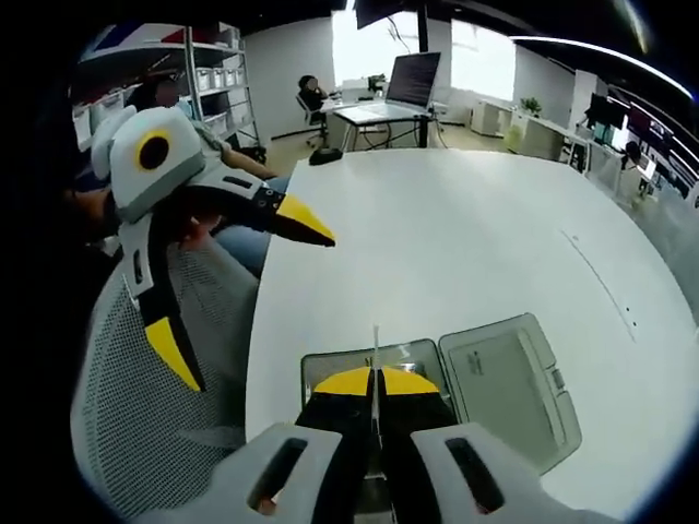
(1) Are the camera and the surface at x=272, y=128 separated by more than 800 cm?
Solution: Nope
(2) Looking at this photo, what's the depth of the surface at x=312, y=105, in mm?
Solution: 2761 mm
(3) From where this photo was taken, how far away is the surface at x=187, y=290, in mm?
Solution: 199 mm
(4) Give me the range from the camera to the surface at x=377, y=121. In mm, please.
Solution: 602 mm
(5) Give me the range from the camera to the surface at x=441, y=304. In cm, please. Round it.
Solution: 27 cm
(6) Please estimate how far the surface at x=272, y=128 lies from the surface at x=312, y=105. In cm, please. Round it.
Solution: 149 cm
